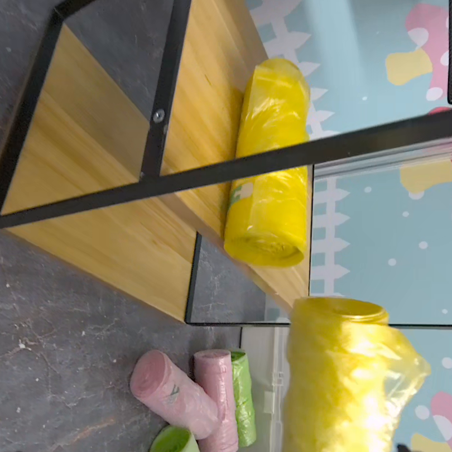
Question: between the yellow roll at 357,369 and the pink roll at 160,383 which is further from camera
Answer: The pink roll

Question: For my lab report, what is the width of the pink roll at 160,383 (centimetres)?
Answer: 5.1 centimetres

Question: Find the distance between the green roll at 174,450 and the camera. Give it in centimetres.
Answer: 43.3 centimetres

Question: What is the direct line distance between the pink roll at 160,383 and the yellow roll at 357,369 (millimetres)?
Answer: 266 millimetres

